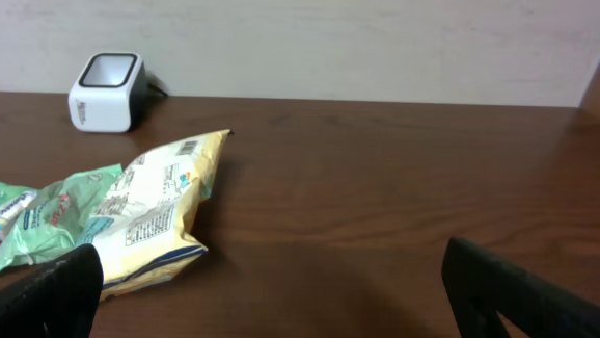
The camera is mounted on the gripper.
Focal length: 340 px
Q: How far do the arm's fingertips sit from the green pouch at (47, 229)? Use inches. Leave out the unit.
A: 10.1
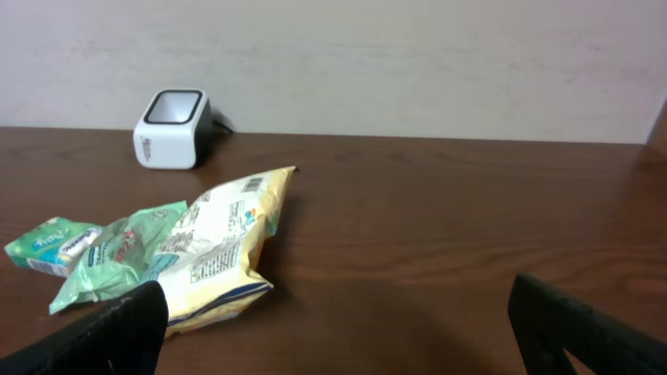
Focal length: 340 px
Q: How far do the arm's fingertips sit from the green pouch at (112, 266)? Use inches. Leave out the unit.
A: 10.2
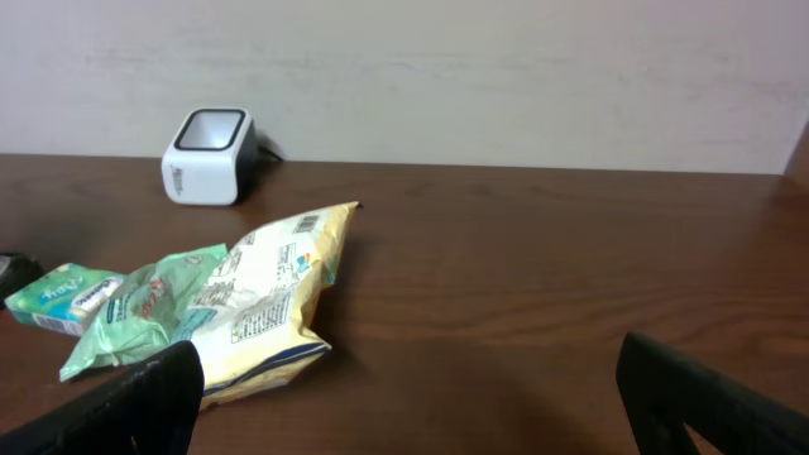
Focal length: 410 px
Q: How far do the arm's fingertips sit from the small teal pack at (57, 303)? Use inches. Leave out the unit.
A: 13.2
